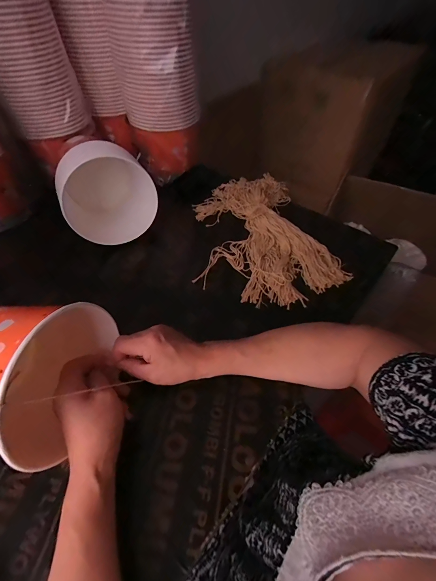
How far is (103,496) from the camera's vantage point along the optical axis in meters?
0.249

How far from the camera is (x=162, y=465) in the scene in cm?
31.3

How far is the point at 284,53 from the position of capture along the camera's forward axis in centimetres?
85.2

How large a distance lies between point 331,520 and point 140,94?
2.360 ft

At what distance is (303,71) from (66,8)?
27.10 inches

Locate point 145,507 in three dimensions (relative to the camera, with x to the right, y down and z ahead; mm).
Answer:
(-76, 230, 287)

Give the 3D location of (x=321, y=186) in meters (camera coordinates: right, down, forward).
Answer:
(0.427, -0.429, 1.118)

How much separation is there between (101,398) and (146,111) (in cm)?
56.4

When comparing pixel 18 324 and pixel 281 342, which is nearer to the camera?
pixel 18 324

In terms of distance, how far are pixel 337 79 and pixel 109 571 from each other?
1067mm

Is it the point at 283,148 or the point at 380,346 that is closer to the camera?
the point at 380,346

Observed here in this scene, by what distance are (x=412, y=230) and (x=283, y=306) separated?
0.879 metres

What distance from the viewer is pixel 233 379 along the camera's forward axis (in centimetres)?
37.0

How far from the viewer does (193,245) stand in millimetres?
753

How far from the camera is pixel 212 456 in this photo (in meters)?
0.319

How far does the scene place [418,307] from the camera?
27.89 inches

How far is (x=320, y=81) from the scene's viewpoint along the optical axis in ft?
2.761

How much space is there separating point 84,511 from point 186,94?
66.5 cm

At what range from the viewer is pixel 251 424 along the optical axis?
0.341 m

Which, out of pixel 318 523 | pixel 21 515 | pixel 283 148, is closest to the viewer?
pixel 318 523

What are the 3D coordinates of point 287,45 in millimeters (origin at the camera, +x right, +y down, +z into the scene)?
(203, -718, 794)

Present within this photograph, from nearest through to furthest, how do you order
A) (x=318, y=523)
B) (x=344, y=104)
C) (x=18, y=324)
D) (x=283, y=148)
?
1. (x=318, y=523)
2. (x=18, y=324)
3. (x=344, y=104)
4. (x=283, y=148)

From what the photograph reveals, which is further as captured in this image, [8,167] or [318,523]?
[8,167]
